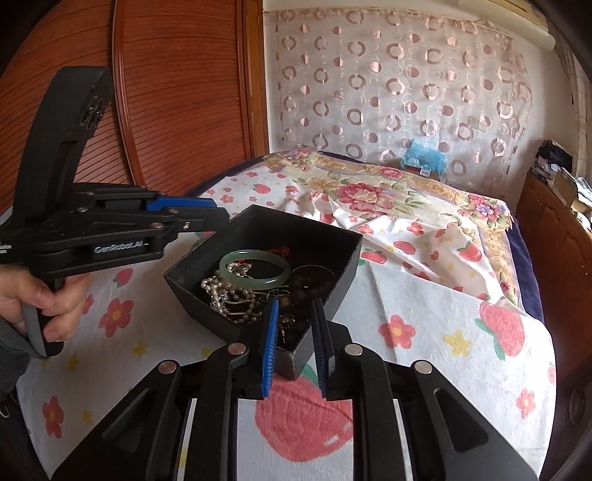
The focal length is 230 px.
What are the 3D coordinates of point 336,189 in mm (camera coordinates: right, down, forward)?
(193, -278, 1017)

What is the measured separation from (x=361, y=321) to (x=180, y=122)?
1023 millimetres

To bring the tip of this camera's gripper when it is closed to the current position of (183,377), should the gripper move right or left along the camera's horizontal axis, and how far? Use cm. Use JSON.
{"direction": "left", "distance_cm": 3.9}

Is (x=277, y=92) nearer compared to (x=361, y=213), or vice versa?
(x=361, y=213)

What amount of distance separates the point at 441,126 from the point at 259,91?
1.641 meters

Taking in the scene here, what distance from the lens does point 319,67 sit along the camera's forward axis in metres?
1.480

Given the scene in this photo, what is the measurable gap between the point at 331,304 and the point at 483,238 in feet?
3.090

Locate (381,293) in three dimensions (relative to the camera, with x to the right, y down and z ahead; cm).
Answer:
(8.7, 4.4, 21.4)

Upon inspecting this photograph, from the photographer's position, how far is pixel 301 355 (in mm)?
135

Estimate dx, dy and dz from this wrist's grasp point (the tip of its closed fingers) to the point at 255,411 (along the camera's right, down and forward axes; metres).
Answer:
(-0.030, 0.082, 0.005)

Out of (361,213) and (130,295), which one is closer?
(130,295)

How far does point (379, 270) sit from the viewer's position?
0.239 m

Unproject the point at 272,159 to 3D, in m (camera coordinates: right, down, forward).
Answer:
(-0.126, -0.504, 1.203)

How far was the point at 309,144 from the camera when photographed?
200.8 cm

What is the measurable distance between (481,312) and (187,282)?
0.993 feet

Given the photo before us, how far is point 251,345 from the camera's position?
0.261ft

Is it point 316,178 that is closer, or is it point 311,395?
point 311,395

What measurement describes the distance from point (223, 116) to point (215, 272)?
1.084 meters

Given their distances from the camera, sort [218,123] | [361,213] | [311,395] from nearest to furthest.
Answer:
[311,395]
[361,213]
[218,123]

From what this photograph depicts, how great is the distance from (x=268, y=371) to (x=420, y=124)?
1.991 metres

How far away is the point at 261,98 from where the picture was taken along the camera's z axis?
182.1 centimetres

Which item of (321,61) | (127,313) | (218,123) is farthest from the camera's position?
(321,61)

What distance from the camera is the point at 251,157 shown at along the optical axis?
128.5 centimetres

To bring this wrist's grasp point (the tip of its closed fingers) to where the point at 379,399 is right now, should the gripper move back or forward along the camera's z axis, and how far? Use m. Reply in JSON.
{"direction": "back", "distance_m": 0.076}

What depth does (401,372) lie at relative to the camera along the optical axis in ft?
0.221

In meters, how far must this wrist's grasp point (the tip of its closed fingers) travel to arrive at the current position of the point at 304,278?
0.092

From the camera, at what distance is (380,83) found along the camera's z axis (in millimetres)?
1364
